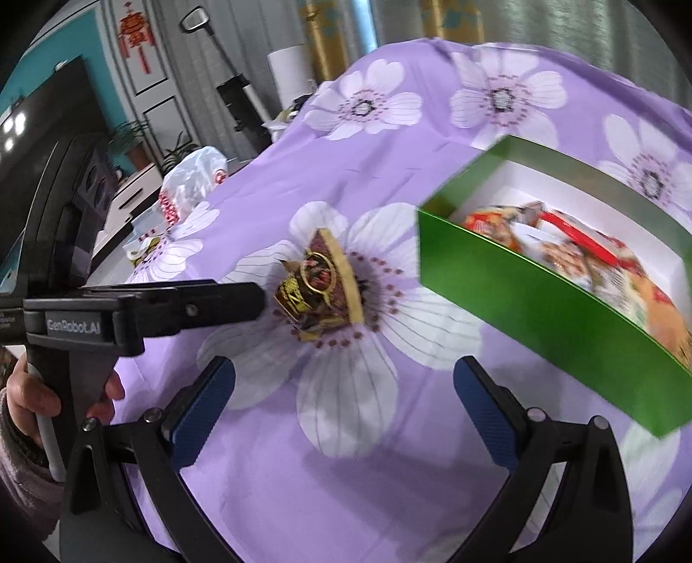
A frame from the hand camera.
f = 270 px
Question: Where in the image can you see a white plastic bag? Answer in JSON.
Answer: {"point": [190, 186]}

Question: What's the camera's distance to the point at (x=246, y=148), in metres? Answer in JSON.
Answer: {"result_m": 1.627}

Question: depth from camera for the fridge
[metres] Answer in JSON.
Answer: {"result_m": null}

